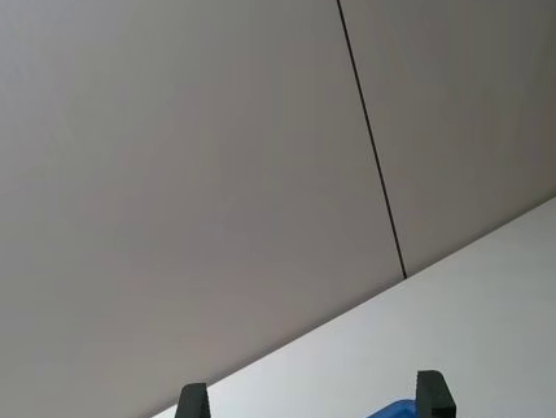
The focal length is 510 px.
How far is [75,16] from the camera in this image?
1.528 ft

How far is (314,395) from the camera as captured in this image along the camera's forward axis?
49.3 centimetres

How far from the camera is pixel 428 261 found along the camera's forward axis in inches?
27.00

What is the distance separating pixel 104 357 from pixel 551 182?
26.28 inches

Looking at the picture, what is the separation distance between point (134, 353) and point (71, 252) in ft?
0.412

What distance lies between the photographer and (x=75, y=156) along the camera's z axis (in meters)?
0.482

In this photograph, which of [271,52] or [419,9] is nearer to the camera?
[271,52]

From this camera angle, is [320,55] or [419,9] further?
[419,9]

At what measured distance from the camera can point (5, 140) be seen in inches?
17.96

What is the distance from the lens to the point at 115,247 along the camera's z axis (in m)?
0.509

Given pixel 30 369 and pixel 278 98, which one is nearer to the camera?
pixel 30 369

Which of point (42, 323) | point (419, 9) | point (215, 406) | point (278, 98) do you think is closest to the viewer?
point (42, 323)

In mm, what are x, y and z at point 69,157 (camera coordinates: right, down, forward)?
(-195, -48, 480)

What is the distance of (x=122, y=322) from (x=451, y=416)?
42.2cm

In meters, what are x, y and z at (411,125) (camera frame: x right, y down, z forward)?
(0.167, -0.104, 0.640)

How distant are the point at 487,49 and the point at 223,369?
0.526 meters

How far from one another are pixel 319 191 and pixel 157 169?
7.47 inches

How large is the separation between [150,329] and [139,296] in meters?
0.038

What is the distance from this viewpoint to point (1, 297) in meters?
0.470

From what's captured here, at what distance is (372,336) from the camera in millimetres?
559

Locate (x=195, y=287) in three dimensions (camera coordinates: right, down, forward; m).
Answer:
(-0.089, 0.085, 0.551)

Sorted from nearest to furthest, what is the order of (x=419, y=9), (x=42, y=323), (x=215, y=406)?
(x=42, y=323) < (x=215, y=406) < (x=419, y=9)

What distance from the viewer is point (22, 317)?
1.574 feet
